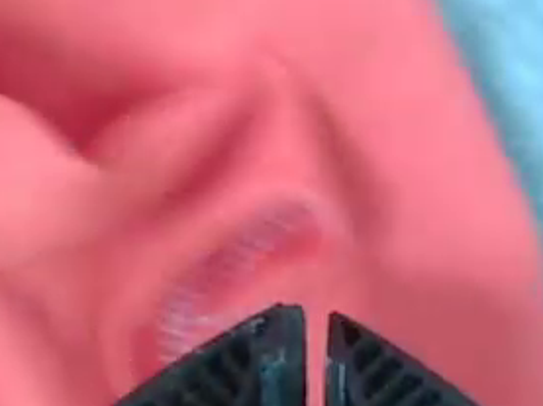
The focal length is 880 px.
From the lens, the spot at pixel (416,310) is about 15.1cm away.
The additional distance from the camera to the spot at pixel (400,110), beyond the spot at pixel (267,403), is 2.7cm.
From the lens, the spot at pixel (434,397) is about 11.1cm away.
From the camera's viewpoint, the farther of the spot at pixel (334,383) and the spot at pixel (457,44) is the spot at pixel (457,44).
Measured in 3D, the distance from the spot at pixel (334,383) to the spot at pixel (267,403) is 0.9cm.
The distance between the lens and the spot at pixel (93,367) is 15.5cm.
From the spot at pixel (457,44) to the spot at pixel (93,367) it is 8.4cm.
